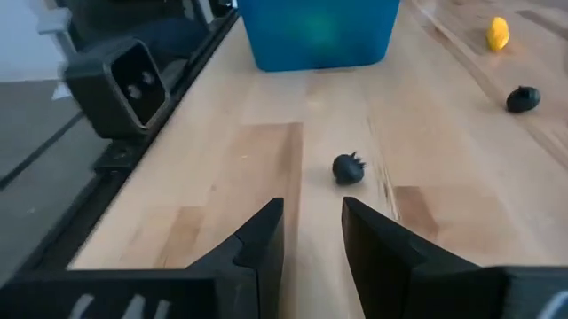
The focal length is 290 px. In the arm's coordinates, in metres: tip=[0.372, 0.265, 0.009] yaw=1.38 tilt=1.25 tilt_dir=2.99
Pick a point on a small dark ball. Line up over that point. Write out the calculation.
Small dark ball: at (348, 168)
Spot straight below the gripper: (319, 235)
Error right in the image ≈ 0.017 m
Error up in the image ≈ 0.030 m
Image right, in the arm's axes = (cos(yaw), sin(yaw)) = (cos(1.38), sin(1.38)) = (0.190, 0.982)
Image up, in the arm's axes = (-sin(yaw), cos(yaw)) = (-0.982, 0.190)
Move = error right × image right + error up × image up = 0.017 × (0.190, 0.982) + 0.030 × (-0.982, 0.190) = (-0.026, 0.022) m
Goal = tip + move = (0.372, 0.265) + (-0.026, 0.022) = (0.346, 0.287) m
Distance to move = √((-0.026)² + 0.022²) = 0.034 m
Lined up already (within 0.02 m)? 0.034 ≥ 0.02, so no
